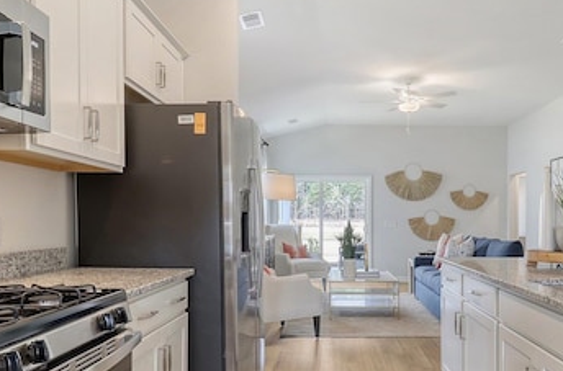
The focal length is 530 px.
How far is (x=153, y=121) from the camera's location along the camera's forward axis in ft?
8.78

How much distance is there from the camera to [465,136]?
30.4 ft

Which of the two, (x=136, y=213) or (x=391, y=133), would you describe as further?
(x=391, y=133)

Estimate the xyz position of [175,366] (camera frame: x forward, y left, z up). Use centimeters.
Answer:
(232, 47, -81)

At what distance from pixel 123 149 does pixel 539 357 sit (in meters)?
1.99

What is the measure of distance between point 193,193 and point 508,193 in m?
7.83

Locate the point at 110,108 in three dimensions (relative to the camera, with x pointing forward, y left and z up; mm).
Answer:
(2439, 733, 322)

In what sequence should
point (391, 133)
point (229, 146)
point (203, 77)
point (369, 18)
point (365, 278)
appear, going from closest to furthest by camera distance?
1. point (229, 146)
2. point (203, 77)
3. point (369, 18)
4. point (365, 278)
5. point (391, 133)

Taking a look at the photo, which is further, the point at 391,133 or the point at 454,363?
the point at 391,133

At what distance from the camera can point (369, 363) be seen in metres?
3.88

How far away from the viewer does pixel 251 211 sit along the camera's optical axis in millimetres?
2894

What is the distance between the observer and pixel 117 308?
1.62 m

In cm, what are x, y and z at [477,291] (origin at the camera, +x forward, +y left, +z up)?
(251, -98, -53)

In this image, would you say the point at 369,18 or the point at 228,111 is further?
the point at 369,18

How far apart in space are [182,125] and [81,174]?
55 cm

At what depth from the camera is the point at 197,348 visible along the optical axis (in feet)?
8.32

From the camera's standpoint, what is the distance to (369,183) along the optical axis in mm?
9282

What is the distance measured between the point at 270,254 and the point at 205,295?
1.93 meters

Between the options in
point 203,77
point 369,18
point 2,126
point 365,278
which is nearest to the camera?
point 2,126

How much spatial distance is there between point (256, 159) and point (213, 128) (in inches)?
19.5

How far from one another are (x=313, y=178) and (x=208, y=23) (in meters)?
5.89

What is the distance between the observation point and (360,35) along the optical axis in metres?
4.98

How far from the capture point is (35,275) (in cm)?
226
